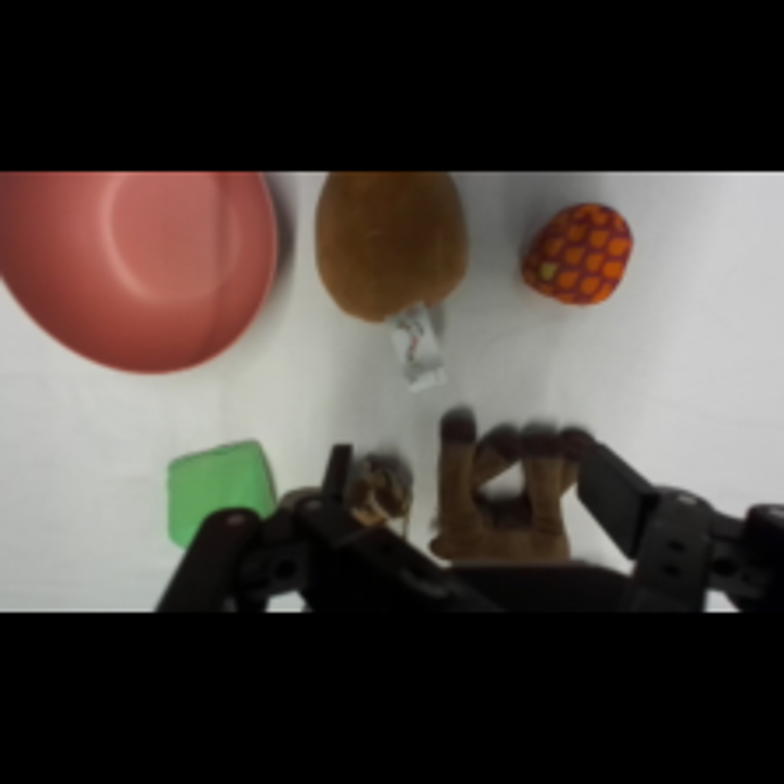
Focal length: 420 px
**Question:** What does the red ball measure across?
[A] 12 cm [B] 6 cm
**Answer:** [B] 6 cm

**Question:** Estimate the camera's range to the green block.
[A] 35 cm [B] 20 cm
**Answer:** [A] 35 cm

**Question:** Estimate how far from the lens the brown plush toy is.
[A] 20 cm [B] 34 cm
**Answer:** [B] 34 cm

**Question:** Tell me the distance from the camera to the pink bowl.
[A] 31 cm [B] 58 cm
**Answer:** [A] 31 cm

